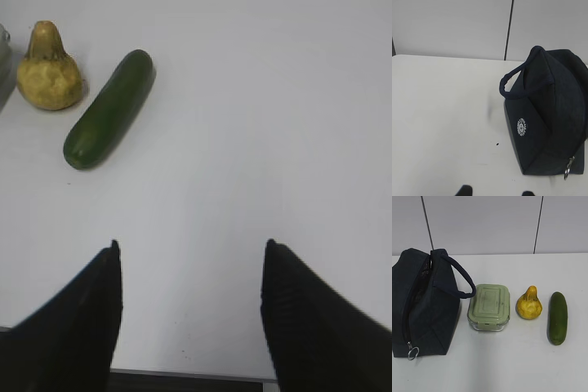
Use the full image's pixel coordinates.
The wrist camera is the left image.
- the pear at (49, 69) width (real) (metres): 0.062
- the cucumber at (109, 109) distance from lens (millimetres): 410
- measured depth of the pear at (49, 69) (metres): 0.415
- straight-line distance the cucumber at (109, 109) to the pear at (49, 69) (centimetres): 7.4
